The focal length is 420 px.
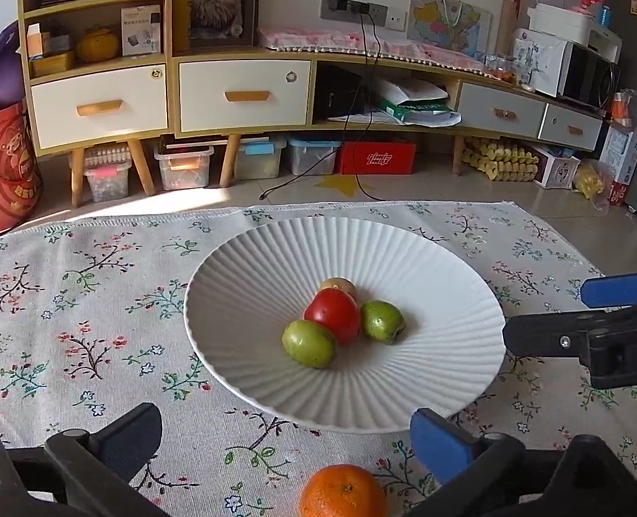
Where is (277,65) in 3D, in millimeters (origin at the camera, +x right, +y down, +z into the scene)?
(-102, -535, 1066)

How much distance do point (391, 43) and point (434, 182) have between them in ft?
1.695

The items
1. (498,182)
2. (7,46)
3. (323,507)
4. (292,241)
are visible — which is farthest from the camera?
(498,182)

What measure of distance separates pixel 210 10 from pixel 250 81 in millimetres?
329

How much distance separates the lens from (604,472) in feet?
0.223

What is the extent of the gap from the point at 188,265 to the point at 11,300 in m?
0.158

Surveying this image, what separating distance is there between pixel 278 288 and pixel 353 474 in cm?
16.0

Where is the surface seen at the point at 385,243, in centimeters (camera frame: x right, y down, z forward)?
(5.5, -1.3, 34.7)

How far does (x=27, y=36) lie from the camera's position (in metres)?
0.747

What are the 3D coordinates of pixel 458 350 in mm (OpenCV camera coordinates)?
(91, 57, 256)

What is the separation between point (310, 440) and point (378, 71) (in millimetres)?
1373

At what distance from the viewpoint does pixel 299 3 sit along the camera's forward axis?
121.9cm

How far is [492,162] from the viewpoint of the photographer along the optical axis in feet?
5.098

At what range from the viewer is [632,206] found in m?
1.703

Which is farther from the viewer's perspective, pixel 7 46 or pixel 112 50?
pixel 112 50

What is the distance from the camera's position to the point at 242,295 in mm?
286

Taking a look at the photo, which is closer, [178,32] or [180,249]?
[180,249]

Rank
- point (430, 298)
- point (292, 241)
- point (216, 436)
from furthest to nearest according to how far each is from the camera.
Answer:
point (292, 241) > point (430, 298) > point (216, 436)

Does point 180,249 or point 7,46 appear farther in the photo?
point 7,46

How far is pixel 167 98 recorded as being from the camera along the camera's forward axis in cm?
100.1

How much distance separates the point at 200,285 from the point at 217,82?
3.027 feet

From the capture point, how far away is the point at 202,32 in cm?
113.8

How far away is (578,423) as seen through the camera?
248 mm
